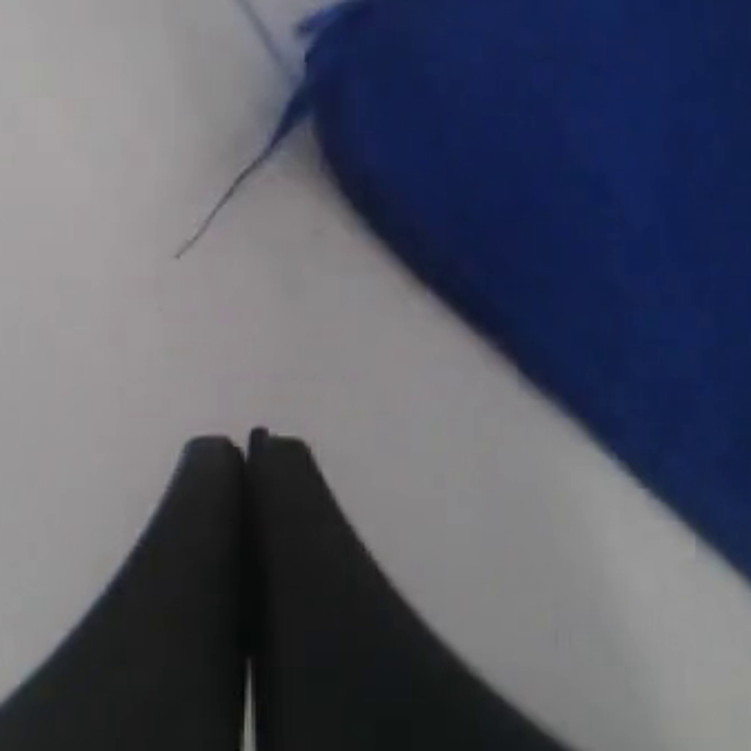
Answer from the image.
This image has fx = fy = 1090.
Operator question: how far should I jog the arm left/right and up/down to center on the blue towel at (612, 107) in mm?
Right: 76mm, then up: 16mm.
In the direction the gripper is pointing, how far off is the blue towel at (612, 107) in mm?
117mm.
